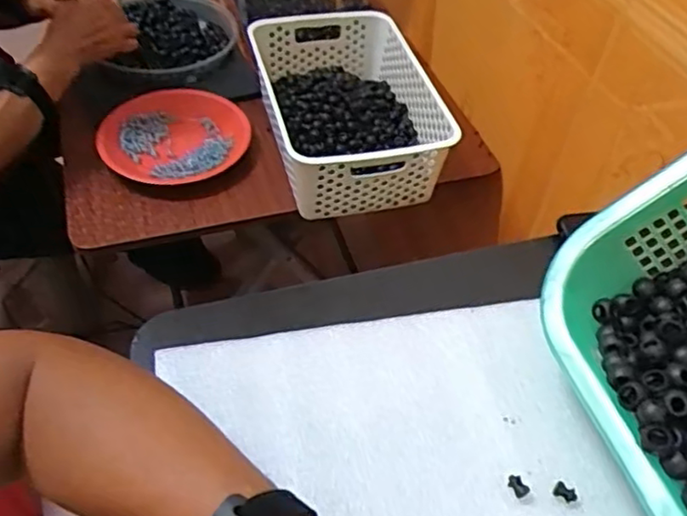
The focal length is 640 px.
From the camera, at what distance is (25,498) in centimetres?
105.8

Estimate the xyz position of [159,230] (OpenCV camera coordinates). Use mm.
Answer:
(-230, -34, 804)

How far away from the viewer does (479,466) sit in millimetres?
374

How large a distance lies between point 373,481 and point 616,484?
0.141m

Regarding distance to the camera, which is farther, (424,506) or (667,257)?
(667,257)

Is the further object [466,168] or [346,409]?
[466,168]

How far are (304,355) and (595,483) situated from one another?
0.620 ft

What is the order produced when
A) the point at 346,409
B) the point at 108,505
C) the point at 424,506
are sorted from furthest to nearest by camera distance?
the point at 346,409 > the point at 424,506 > the point at 108,505

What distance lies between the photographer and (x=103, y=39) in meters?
0.890

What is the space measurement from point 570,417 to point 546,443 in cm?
2.6

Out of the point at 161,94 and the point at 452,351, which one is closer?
the point at 452,351

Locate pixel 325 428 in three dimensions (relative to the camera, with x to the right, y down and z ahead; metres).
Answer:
(-0.011, 0.102, 0.385)

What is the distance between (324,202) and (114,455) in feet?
1.649

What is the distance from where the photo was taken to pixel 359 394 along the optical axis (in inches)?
15.85

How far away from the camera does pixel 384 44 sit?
92.9cm

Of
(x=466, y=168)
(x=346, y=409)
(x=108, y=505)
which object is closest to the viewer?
(x=108, y=505)

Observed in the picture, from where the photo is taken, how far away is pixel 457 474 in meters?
0.371

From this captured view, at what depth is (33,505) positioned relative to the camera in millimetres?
1072

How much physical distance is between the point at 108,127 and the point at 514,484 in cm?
72.9

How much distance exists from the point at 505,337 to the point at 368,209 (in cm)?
39.7

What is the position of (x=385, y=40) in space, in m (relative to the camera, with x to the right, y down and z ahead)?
(0.061, -0.313, 0.927)

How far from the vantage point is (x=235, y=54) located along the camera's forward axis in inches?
39.94

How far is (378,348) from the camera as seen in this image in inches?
16.79
